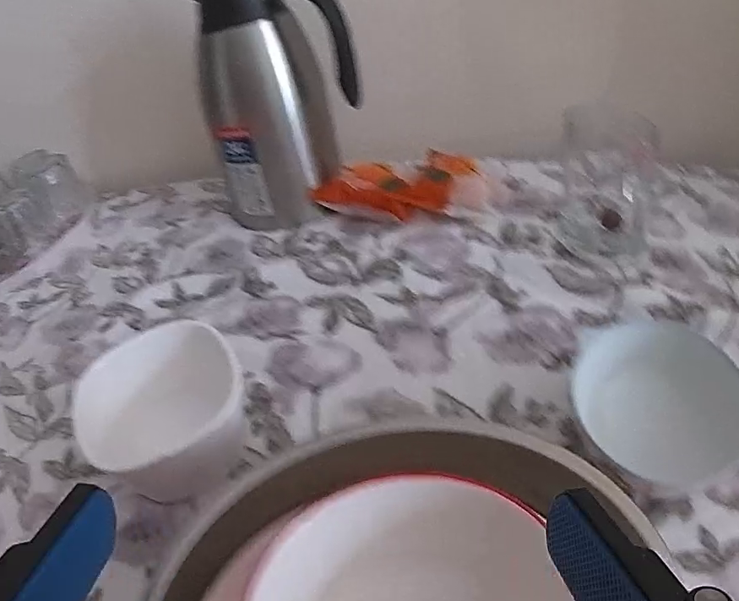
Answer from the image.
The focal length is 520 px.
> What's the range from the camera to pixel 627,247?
Approx. 40.7 centimeters
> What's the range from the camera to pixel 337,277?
Approx. 44.2 centimeters
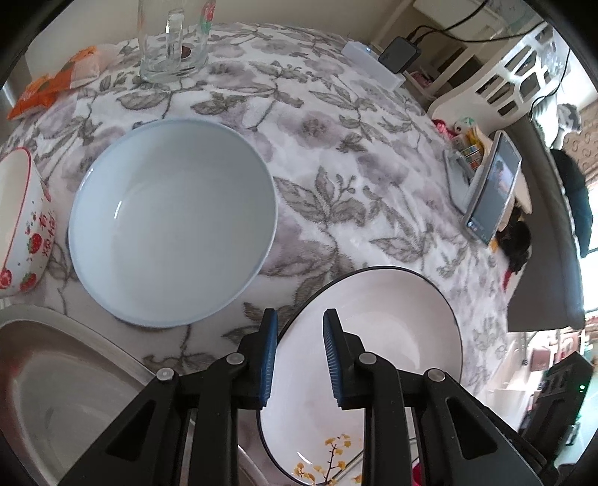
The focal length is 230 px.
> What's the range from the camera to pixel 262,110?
Approx. 17.7 centimeters
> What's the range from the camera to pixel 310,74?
Approx. 22.4 centimeters
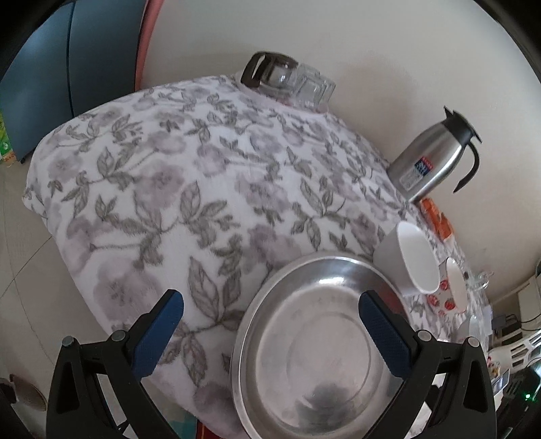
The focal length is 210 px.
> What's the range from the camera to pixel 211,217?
Approx. 21.7 centimeters
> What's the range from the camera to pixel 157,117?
Approx. 26.7 centimeters
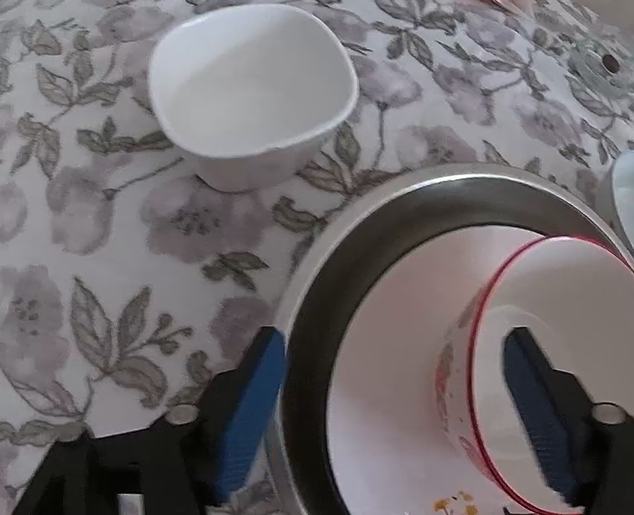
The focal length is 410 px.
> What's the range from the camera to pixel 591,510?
Approx. 4.5 centimeters
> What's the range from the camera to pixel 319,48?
Approx. 21.9 centimeters
